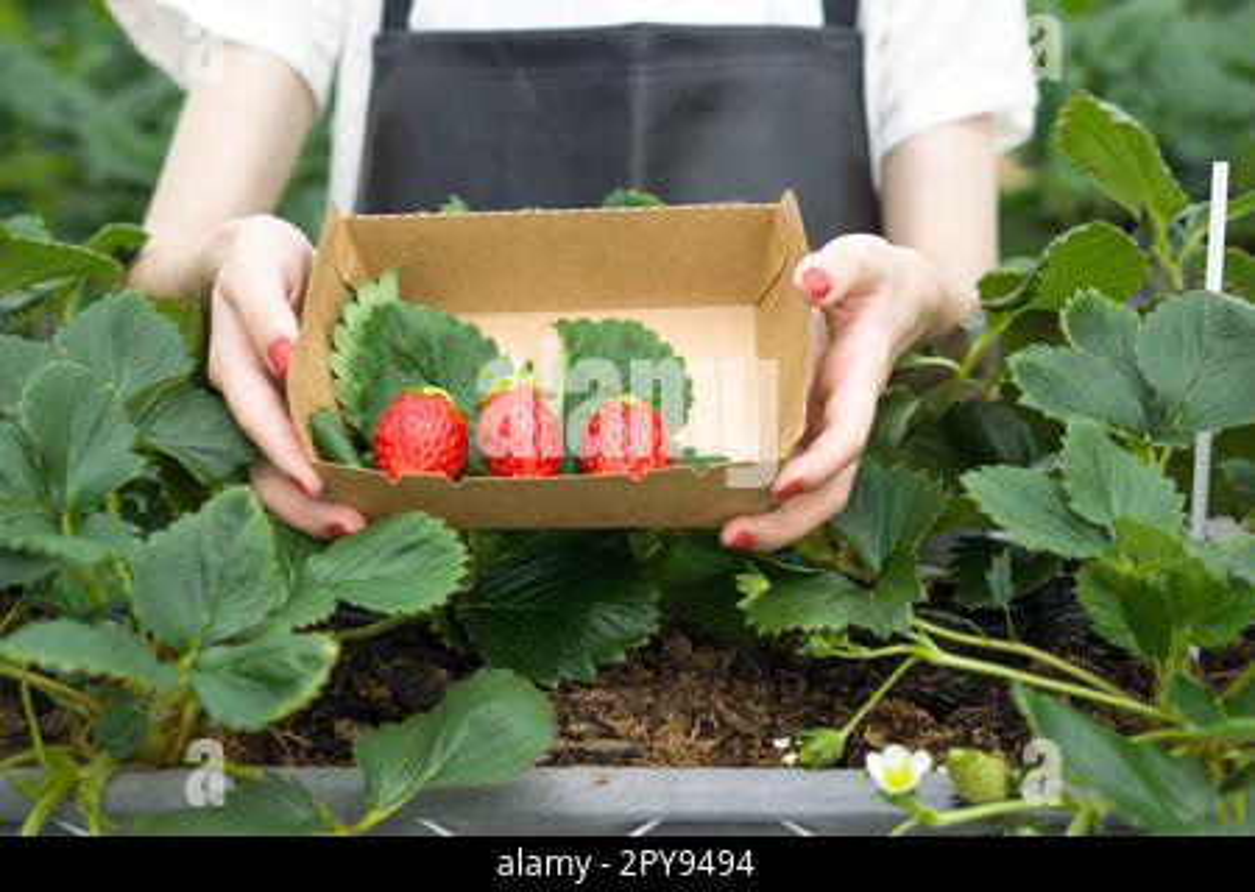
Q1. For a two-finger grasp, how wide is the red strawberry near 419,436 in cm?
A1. approx. 3.7 cm

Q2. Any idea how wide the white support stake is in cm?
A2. approx. 0.7 cm

